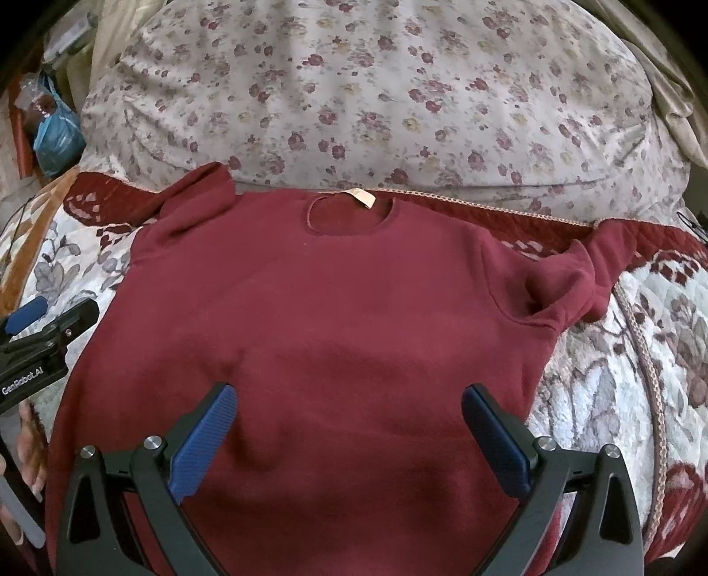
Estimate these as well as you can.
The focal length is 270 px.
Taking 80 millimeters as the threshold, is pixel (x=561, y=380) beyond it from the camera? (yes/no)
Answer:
yes
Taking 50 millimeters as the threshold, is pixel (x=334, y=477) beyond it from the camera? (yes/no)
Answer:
yes
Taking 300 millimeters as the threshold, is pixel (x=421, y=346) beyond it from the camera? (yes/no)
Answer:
no
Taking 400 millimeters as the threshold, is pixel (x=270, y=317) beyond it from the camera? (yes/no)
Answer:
no
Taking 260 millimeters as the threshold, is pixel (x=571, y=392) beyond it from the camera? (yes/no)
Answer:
no
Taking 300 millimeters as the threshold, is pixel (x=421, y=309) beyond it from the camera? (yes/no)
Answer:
no
